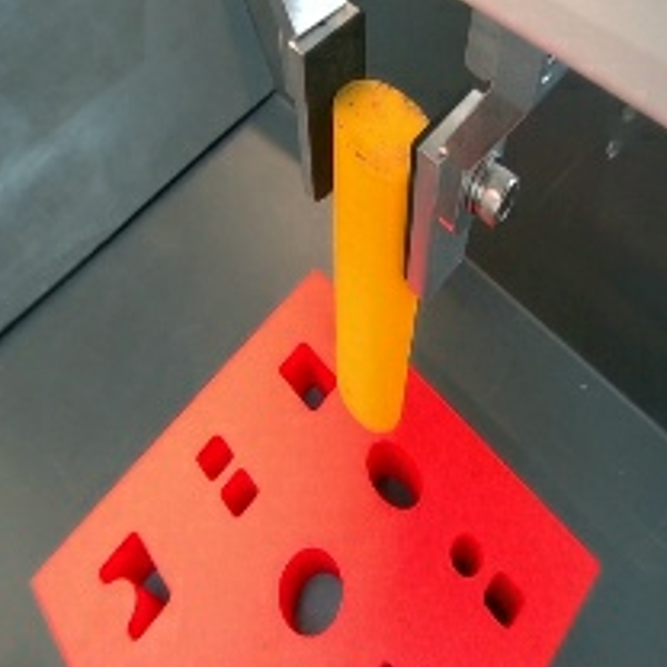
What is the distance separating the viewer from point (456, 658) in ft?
0.839

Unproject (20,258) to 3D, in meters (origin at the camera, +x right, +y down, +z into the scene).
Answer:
(-0.266, -0.048, 0.433)

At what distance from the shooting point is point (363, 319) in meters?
0.161

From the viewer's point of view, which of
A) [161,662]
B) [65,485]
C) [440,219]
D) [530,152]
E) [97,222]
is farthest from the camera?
[97,222]

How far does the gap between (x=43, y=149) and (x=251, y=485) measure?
0.300 meters

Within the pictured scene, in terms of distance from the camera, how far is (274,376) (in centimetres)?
33.2

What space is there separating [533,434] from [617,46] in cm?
31.6

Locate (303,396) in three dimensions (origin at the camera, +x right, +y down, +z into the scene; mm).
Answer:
(-22, 34, 369)

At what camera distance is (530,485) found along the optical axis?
334mm

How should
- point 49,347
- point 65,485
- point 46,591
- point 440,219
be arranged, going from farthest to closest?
point 49,347, point 65,485, point 46,591, point 440,219

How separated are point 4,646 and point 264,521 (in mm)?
188

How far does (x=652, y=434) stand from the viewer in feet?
1.110

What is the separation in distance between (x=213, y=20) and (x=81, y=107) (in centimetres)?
13.9

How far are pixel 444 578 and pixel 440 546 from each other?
0.042ft

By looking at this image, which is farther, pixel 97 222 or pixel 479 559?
pixel 97 222

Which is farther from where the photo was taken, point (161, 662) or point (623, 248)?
point (623, 248)

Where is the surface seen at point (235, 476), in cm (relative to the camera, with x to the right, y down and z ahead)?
(-5.9, 6.5, 31.0)

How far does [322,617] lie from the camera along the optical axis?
0.315 m

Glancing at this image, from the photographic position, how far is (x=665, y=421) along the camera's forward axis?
334mm

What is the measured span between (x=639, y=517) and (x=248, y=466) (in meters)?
0.254

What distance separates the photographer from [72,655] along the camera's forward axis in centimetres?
27.6

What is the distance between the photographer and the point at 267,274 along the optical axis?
428 mm

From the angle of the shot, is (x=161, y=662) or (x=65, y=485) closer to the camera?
(x=161, y=662)
